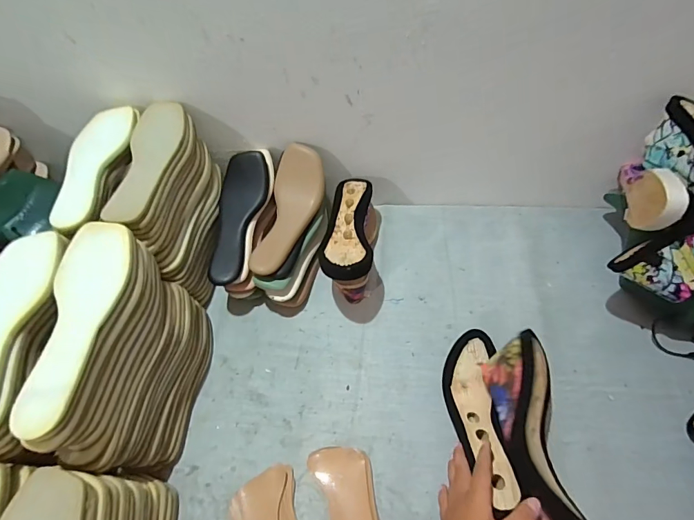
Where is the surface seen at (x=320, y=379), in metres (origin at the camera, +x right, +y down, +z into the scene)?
(-0.041, 0.186, 0.618)

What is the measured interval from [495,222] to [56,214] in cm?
69.9

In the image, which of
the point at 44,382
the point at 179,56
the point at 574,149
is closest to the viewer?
the point at 44,382

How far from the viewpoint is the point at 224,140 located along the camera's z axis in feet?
2.317

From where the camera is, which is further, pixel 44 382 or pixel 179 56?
pixel 179 56

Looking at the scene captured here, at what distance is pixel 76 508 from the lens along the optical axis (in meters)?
0.379

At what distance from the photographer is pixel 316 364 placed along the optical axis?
2.075 ft

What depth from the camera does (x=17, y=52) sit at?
60.4 cm

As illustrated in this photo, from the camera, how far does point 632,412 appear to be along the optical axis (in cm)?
54.0

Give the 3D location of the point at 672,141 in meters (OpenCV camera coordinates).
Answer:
(0.431, -0.157, 0.514)

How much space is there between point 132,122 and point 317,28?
33.3 centimetres

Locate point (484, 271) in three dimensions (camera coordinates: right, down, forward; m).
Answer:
(0.241, 0.020, 0.687)

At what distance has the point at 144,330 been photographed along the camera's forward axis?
500mm

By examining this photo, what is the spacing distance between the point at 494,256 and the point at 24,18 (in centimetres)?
78.3

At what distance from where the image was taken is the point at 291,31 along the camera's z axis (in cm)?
52.4

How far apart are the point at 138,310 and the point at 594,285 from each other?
27.00 inches

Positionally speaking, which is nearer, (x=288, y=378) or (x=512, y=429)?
(x=512, y=429)

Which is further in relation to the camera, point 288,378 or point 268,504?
point 288,378

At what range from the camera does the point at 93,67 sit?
0.601 m

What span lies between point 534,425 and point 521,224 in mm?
390

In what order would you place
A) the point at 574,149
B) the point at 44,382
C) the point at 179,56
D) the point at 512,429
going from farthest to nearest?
the point at 574,149 → the point at 179,56 → the point at 512,429 → the point at 44,382

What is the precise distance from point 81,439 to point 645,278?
0.694 metres

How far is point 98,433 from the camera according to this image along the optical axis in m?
0.440
